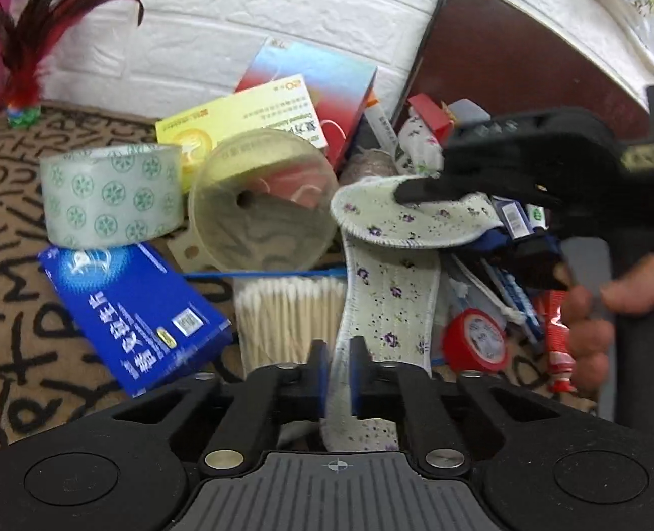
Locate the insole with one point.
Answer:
(388, 291)

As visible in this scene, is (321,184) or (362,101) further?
(362,101)

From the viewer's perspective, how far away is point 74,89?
34.2cm

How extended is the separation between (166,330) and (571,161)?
0.19 meters

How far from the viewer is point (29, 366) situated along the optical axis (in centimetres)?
13.1

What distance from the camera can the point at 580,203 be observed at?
0.497ft

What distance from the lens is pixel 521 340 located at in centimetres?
26.4

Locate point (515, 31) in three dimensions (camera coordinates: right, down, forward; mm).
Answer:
(218, -270, 332)

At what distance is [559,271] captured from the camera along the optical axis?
0.647 ft

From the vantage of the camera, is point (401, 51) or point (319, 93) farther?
point (401, 51)

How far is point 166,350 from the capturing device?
0.476ft

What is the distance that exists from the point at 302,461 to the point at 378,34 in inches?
16.21

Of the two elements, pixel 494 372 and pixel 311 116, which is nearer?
pixel 494 372

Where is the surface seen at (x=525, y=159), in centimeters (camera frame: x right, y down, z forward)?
(8.9, -4.7, 14.6)

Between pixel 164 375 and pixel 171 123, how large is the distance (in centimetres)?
19.6

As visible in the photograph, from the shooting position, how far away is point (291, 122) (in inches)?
9.83

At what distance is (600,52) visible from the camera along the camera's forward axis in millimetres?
353

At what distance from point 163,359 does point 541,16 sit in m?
0.51
